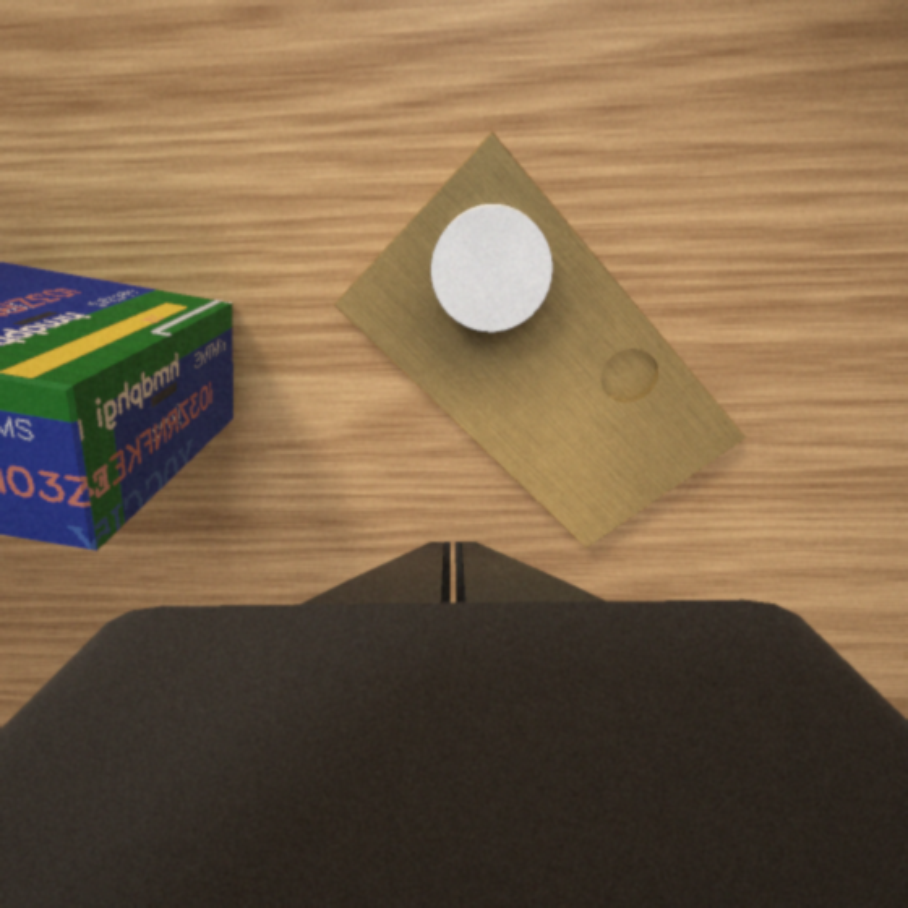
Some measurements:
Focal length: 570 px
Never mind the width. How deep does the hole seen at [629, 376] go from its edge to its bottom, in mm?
4
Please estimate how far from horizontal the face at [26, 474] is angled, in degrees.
0
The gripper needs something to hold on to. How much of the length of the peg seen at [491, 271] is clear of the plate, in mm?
10
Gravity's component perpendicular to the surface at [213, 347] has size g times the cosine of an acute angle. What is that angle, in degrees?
90
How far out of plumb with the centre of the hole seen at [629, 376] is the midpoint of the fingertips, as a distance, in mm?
53
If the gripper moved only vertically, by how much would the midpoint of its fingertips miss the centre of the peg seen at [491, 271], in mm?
54
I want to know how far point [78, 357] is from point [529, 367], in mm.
107
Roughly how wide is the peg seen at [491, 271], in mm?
30
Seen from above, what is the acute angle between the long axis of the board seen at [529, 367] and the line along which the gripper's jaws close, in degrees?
46
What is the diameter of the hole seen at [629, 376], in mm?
16
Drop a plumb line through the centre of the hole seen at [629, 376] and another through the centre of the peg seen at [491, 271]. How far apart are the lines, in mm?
49
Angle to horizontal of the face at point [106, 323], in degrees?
90
